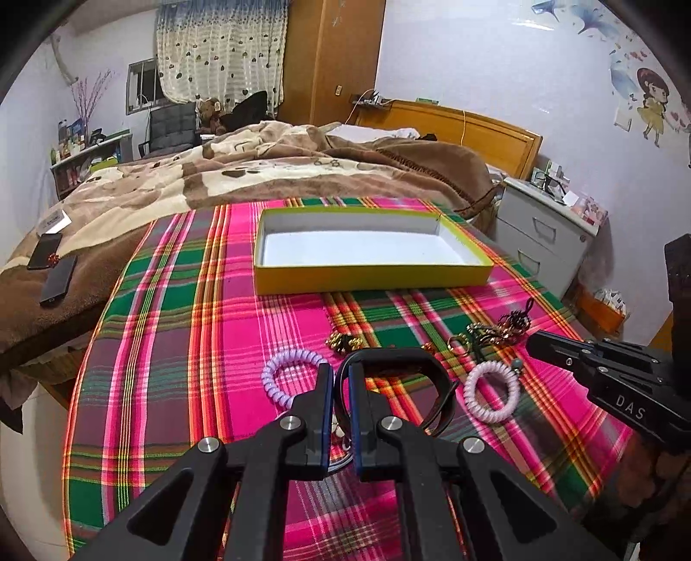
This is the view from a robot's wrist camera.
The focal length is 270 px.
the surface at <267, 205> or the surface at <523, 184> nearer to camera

The surface at <267, 205>

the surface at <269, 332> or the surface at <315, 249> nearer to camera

The surface at <269, 332>

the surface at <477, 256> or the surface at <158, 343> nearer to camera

The surface at <158, 343>

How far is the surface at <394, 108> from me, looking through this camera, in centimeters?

Around 151 cm

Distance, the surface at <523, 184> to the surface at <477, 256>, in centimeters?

Around 80 cm

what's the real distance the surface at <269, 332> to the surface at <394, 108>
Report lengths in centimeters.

Around 197 cm

